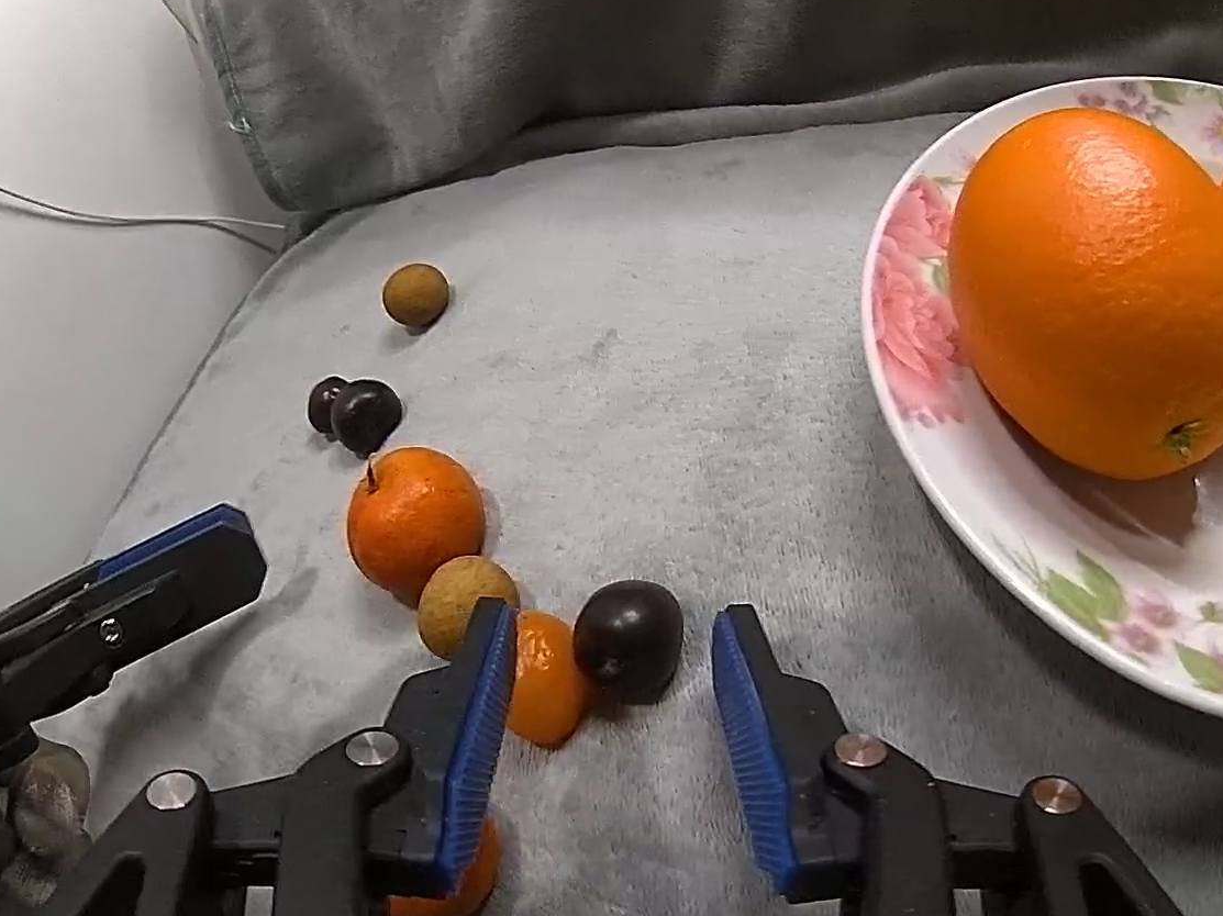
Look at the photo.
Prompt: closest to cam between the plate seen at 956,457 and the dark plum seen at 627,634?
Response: plate

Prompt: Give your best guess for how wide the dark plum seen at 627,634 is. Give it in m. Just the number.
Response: 0.022

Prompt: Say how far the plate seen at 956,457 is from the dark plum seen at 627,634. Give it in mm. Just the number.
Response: 71

